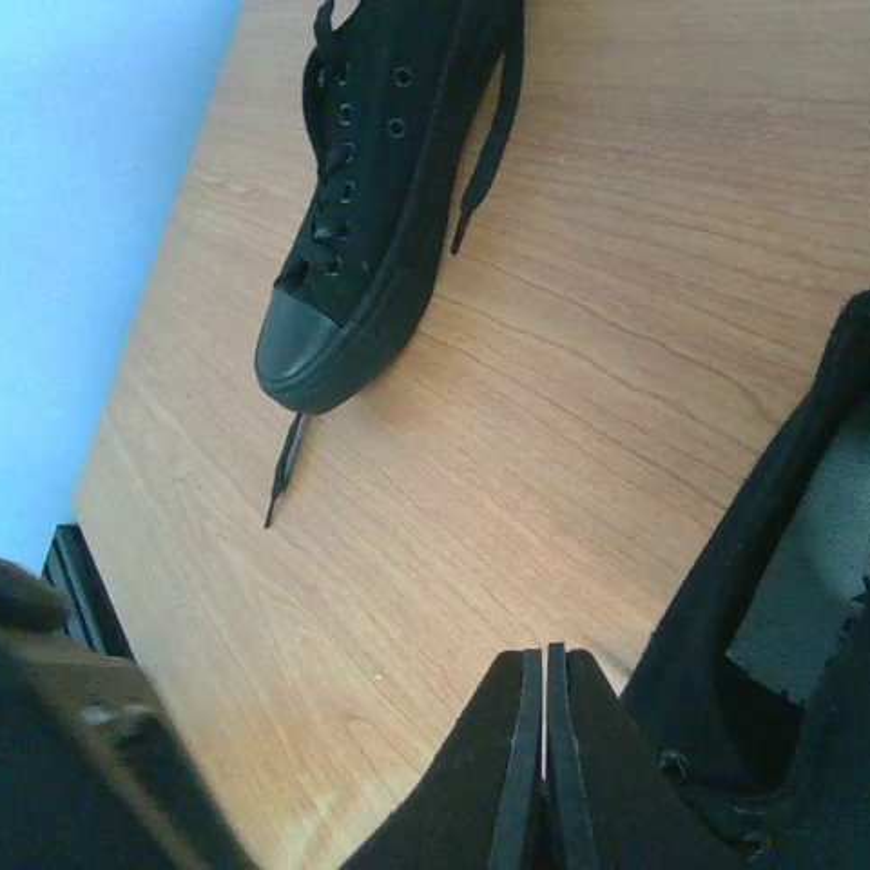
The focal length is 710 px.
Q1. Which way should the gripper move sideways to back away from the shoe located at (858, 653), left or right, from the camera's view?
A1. left

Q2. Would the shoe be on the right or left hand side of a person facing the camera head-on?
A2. left

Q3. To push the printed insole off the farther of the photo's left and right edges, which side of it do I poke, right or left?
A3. right

